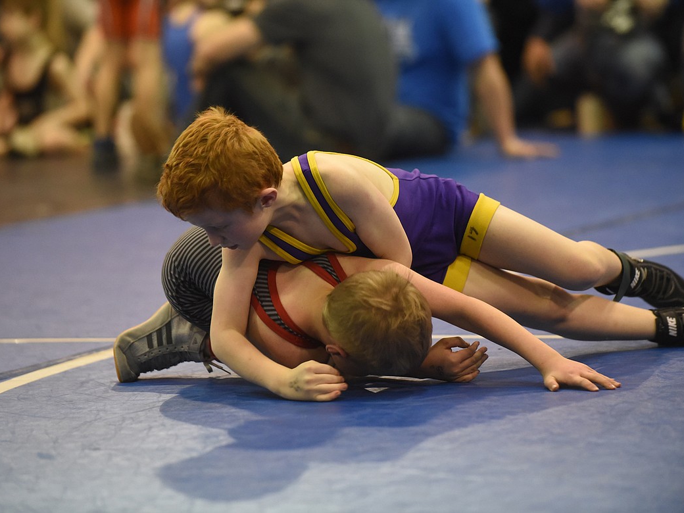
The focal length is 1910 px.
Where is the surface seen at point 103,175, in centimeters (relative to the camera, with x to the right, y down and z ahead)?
(-171, -58, 1368)

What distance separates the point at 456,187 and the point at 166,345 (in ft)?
2.66

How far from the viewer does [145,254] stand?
7.78 m

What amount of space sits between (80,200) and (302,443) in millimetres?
7833

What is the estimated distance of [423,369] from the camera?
13.9 ft

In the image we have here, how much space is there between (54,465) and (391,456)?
1.99 feet

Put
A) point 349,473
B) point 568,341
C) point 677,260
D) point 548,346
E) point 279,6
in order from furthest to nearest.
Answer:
point 279,6
point 677,260
point 568,341
point 548,346
point 349,473

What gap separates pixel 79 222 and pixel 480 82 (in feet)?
12.5

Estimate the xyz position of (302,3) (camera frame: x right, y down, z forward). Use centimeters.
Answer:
(-22, -143, 1078)

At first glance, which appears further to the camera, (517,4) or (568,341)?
(517,4)

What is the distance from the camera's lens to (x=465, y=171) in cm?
1144

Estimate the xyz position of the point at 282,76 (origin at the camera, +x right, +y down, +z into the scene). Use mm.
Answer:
(-378, -1141, 12115)

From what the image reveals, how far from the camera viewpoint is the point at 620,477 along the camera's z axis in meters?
3.06

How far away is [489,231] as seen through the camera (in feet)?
15.2

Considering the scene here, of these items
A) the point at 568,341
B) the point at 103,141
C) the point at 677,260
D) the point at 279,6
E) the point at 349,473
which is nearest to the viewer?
the point at 349,473

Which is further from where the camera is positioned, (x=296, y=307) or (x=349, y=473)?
(x=296, y=307)

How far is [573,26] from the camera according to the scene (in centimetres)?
1686

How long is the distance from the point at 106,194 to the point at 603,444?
850 centimetres

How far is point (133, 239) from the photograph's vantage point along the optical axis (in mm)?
8549

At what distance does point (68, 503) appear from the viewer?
307 cm

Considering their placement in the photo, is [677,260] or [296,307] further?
[677,260]

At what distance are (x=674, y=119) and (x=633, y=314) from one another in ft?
36.5

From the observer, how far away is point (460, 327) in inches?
168
